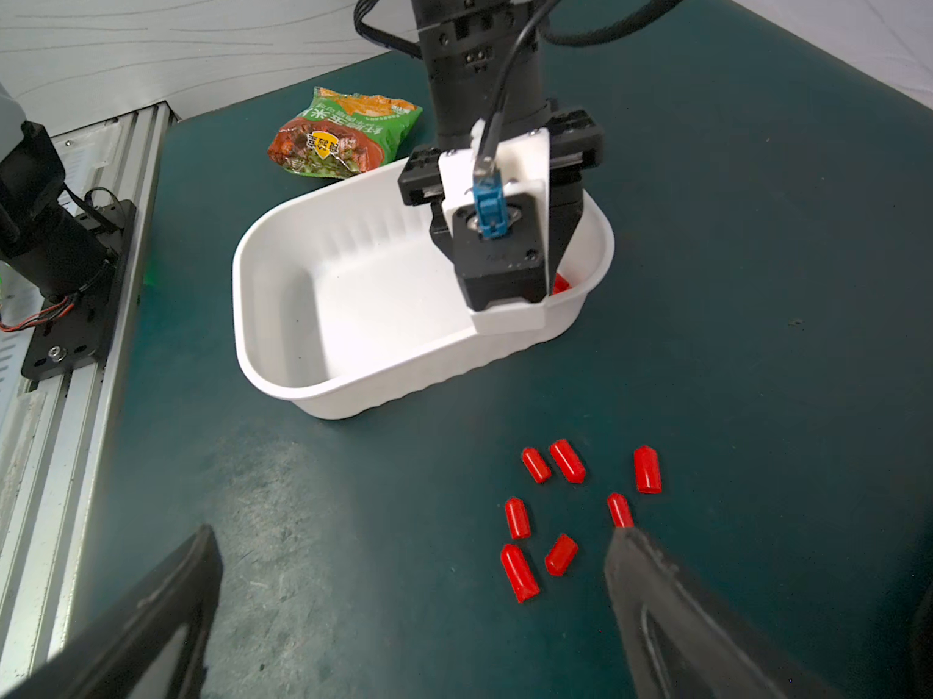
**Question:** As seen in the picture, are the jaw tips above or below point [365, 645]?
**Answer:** above

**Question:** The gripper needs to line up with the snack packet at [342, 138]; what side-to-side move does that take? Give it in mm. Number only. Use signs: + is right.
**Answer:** -67

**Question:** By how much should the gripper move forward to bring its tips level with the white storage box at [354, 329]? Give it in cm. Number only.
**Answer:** 23.9

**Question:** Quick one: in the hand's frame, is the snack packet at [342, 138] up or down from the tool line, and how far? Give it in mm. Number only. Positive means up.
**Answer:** 60

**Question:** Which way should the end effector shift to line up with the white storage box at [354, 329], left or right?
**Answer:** left

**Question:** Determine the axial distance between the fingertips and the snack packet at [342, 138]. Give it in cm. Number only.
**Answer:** 37.6

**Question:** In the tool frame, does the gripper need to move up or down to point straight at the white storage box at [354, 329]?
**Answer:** down

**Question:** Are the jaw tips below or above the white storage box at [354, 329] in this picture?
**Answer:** below

